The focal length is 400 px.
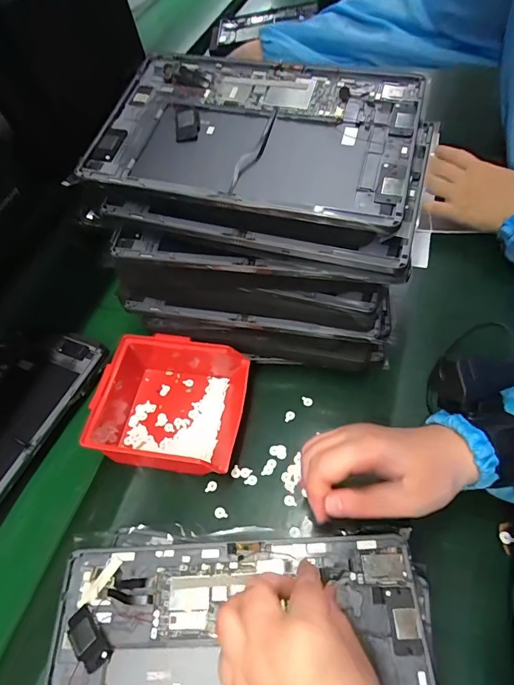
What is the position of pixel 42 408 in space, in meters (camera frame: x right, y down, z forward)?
(-0.237, 0.073, 0.439)

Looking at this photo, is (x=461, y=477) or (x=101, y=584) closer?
(x=461, y=477)

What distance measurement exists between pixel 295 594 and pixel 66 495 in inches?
10.86

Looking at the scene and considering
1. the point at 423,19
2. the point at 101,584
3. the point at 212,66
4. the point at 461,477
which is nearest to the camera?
the point at 461,477

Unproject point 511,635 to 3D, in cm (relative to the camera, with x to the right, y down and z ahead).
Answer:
(19.2, 22.2, 30.1)

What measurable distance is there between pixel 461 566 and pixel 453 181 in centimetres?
42.9

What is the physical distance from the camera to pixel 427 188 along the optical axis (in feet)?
1.661

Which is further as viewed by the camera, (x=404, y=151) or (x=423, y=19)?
(x=423, y=19)

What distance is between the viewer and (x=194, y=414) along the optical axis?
1.390 ft

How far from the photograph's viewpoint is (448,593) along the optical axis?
0.324 metres

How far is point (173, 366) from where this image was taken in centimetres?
45.5

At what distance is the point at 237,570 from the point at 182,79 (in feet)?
1.359

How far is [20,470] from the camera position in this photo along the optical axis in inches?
15.82

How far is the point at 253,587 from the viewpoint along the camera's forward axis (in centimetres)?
24.8

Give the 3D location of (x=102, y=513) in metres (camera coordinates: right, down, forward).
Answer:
(-0.147, 0.163, 0.379)

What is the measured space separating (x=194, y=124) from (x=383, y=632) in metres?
0.404

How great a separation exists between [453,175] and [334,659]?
0.515 meters

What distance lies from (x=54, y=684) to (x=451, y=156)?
660 millimetres

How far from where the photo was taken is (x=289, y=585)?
0.259 metres

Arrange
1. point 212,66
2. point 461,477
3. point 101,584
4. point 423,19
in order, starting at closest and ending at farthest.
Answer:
point 461,477, point 101,584, point 212,66, point 423,19

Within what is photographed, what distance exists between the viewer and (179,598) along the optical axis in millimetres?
290

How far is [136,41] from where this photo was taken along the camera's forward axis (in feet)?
2.341
